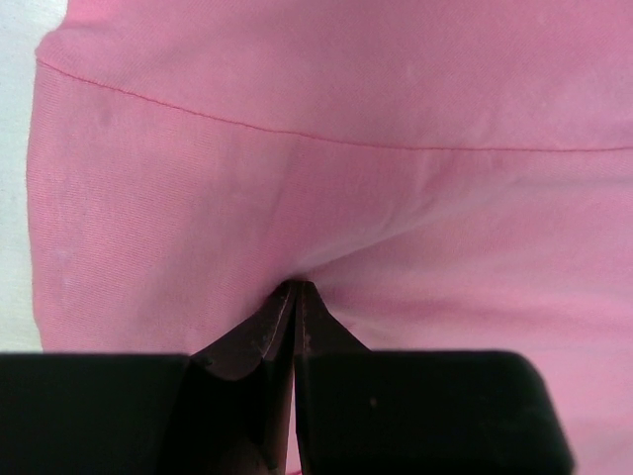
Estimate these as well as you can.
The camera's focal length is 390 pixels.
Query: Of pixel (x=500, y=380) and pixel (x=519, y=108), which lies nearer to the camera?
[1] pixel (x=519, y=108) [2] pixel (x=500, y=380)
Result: 2
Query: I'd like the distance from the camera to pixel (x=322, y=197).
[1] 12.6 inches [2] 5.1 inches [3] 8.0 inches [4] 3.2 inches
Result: 2
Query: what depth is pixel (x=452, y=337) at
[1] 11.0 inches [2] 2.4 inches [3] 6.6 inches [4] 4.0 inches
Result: 3
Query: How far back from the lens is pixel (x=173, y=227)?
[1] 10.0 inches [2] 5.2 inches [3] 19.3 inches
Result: 2
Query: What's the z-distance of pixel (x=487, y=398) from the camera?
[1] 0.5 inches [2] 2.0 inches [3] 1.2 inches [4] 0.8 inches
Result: 3
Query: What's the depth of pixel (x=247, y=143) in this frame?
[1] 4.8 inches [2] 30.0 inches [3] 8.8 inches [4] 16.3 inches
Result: 1
